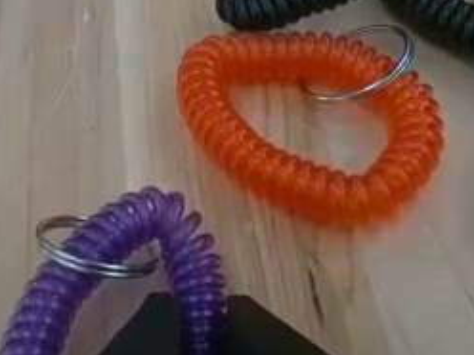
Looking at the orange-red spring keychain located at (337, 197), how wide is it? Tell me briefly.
I'd estimate 51mm.
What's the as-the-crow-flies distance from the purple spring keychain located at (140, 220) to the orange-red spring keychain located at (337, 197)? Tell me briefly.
Just about 39mm.
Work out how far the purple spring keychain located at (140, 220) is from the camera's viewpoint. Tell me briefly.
Close to 117mm.
